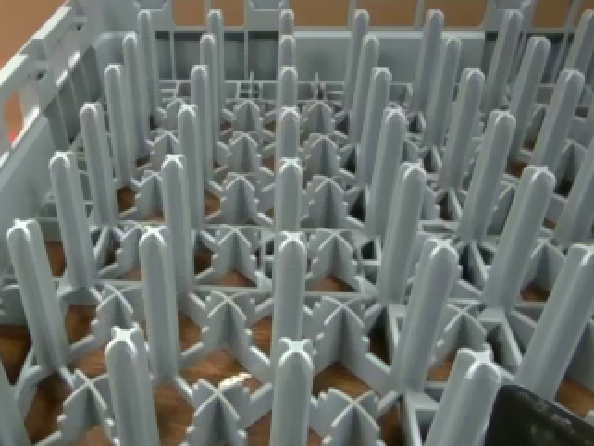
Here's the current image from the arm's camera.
depth margin the surface at (69, 19) over the surface at (369, 291) - 93 mm
the surface at (150, 132) distance from viewpoint - 439 mm
3D distance between the surface at (37, 84) and the surface at (150, 132) - 100 mm
depth to the surface at (37, 84) - 357 mm
the surface at (341, 422) ↔ the surface at (369, 291) distance - 85 mm
distance from the surface at (52, 113) to the surface at (23, 21) - 260 mm
farther from lens, the surface at (23, 21) or the surface at (341, 422) - the surface at (23, 21)
the surface at (52, 113) distance to camera - 376 mm
